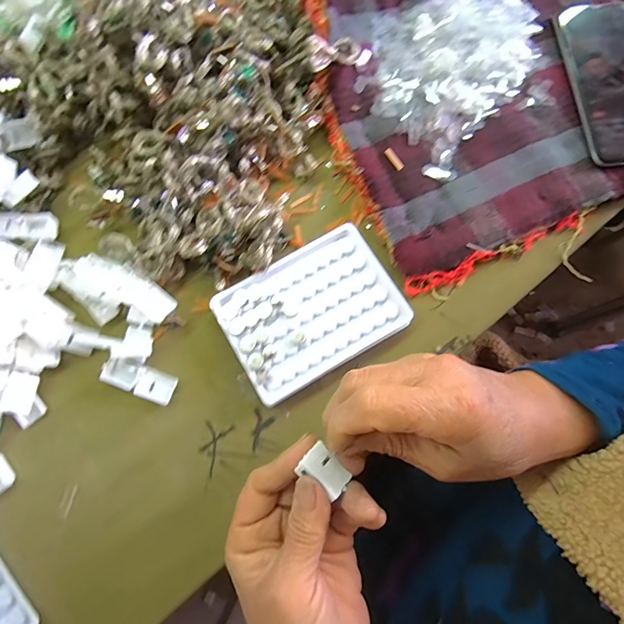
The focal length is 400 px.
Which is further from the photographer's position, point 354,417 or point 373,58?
point 373,58

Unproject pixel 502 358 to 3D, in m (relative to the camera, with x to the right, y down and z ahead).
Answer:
(0.211, 0.052, 0.449)

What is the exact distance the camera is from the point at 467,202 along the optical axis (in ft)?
1.098

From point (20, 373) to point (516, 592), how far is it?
14.02 inches

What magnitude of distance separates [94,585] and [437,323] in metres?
0.318

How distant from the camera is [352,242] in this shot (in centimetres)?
32.9

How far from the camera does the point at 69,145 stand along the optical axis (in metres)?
0.365

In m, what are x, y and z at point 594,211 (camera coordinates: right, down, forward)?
(0.238, -0.085, 0.342)

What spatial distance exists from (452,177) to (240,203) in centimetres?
17.8

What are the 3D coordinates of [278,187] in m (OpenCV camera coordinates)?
(-0.029, -0.110, 0.356)

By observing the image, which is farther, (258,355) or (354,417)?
(258,355)

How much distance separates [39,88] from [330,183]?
0.836ft

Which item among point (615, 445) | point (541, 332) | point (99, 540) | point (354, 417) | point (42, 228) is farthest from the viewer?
point (541, 332)

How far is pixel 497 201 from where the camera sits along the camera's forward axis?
0.333 meters

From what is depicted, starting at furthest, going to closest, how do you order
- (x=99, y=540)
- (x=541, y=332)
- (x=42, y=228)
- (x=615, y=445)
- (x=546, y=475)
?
1. (x=541, y=332)
2. (x=42, y=228)
3. (x=99, y=540)
4. (x=546, y=475)
5. (x=615, y=445)

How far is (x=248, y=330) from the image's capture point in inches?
12.10

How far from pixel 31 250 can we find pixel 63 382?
11.2 cm

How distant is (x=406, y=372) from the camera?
0.667 feet

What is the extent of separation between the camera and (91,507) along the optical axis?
29.2 centimetres

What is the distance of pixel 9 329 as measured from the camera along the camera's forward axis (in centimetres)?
29.2

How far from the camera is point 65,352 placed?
0.313 m

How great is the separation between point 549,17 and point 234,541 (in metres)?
0.509

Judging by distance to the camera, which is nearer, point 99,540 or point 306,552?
point 306,552
